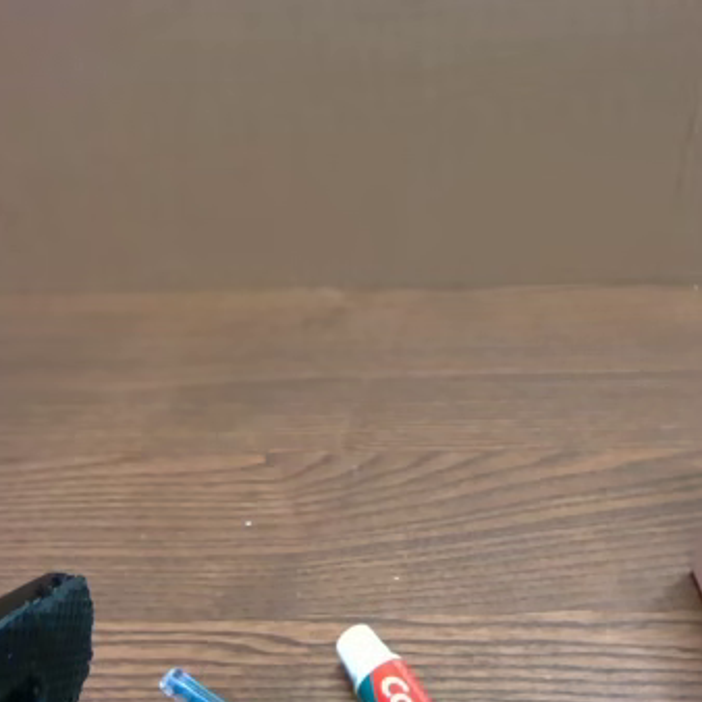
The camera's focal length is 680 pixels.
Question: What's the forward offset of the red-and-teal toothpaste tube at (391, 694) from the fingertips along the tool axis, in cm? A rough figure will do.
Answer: 10

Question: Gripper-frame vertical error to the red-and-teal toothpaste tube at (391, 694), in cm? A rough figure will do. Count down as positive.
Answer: 14

